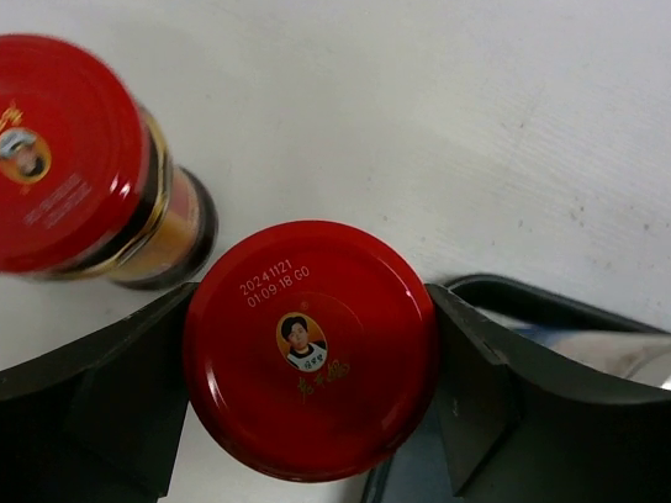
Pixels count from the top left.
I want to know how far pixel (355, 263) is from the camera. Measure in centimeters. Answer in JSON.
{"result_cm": 12.2}

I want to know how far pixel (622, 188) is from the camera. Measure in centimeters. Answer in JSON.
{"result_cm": 28.0}

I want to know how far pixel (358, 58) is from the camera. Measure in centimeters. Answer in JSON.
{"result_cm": 27.6}

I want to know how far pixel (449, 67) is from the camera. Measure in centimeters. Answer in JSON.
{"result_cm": 28.0}

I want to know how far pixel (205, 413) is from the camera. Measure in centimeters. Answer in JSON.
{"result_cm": 11.9}

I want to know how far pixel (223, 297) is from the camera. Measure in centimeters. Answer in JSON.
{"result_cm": 12.0}

